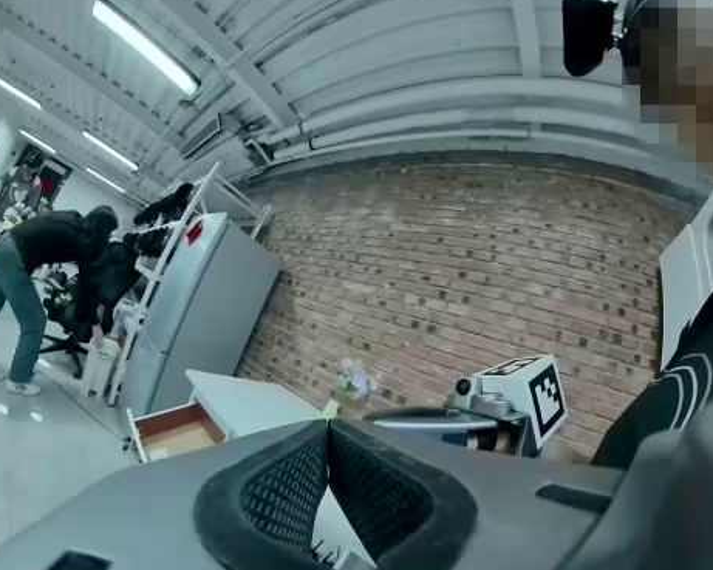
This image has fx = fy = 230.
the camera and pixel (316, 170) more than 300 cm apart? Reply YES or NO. NO
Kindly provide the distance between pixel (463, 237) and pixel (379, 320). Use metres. about 0.648 m
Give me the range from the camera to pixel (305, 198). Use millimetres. about 2030 mm
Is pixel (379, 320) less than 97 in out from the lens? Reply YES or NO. YES
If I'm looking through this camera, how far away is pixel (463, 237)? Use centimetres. about 124.4 cm
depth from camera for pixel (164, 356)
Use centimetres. about 100.2 cm
